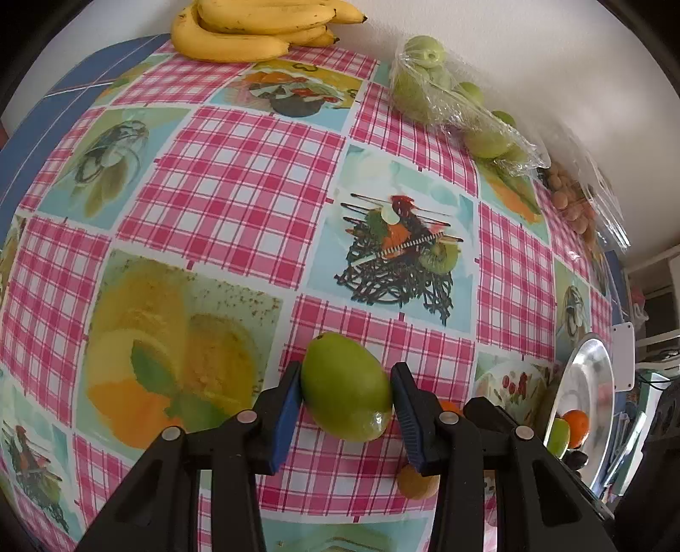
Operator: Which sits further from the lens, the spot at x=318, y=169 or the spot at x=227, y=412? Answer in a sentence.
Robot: Comparing the spot at x=318, y=169 and the spot at x=227, y=412, the more distant object is the spot at x=318, y=169.
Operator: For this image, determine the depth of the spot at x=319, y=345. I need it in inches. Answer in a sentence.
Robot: The spot at x=319, y=345 sits 4.2 inches from the camera.
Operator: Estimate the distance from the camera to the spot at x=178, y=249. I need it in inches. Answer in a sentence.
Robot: Relative to the camera, the spot at x=178, y=249 sits at a depth of 4.9 inches.
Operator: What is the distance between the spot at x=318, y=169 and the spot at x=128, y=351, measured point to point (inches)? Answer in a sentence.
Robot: The vector from the spot at x=318, y=169 to the spot at x=128, y=351 has a length of 6.4 inches.
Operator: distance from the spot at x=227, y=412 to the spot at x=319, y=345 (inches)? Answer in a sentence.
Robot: A string stretched from the spot at x=227, y=412 to the spot at x=319, y=345 would measure 2.5 inches.
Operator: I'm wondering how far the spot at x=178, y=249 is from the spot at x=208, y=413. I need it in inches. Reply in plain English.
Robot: Straight-line distance, the spot at x=208, y=413 to the spot at x=178, y=249: 3.6 inches.
